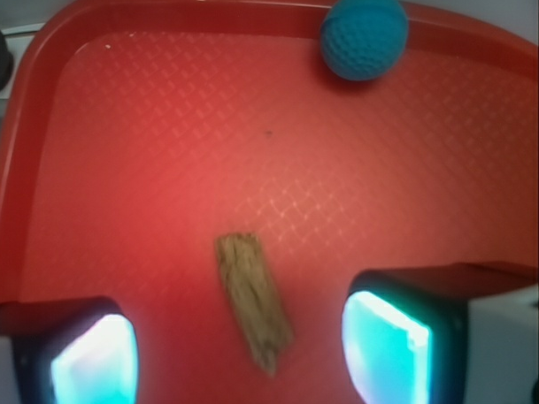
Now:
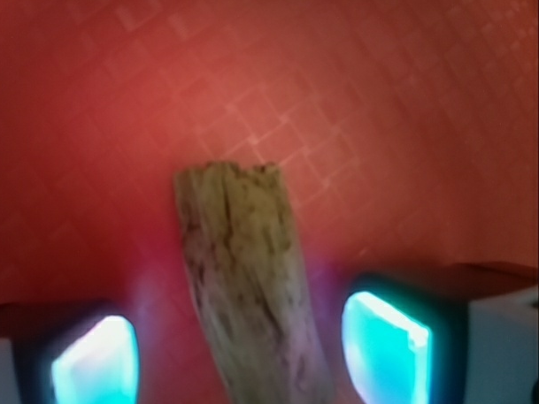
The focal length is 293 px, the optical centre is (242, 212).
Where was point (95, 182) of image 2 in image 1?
[182, 243]
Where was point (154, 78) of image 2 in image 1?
[205, 197]
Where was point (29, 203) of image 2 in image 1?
[154, 254]
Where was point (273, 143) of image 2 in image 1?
[259, 220]
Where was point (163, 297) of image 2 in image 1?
[214, 293]
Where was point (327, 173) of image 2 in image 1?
[285, 231]
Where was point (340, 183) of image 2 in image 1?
[291, 235]
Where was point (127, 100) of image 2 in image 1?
[195, 207]
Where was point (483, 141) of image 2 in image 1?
[368, 206]
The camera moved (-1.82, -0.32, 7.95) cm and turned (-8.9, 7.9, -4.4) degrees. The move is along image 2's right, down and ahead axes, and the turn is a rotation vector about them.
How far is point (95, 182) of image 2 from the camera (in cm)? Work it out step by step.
In image 1: (182, 243)
Lens distortion: small
Corrected for the turn = (182, 243) rotated by (8.9, -7.9, 4.4) degrees = (138, 191)
Shift in x = 138 - 95 = 43 px
Pixels from centre = 138 - 242 = -104 px
Depth = (focal length · move right - pixels from centre · move ahead) / shift = (293 · (-1.82) - (-104) · 7.95) / 43 = (-533.26 - (-826.8)) / 43 = 293.54 / 43 = 6.8 cm
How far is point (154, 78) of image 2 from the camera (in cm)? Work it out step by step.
In image 1: (205, 197)
Lens distortion: small
Corrected for the turn = (205, 197) rotated by (8.9, -7.9, 4.4) degrees = (165, 145)
Shift in y = 145 - 78 = 67 px
Pixels from centre = 145 - 212 = -67 px
Depth = (focal length · move down - pixels from centre · move ahead) / shift = (293 · (-0.32) - (-67) · 7.95) / 67 = (-93.76 - (-532.65)) / 67 = 438.89 / 67 = 6.6 cm
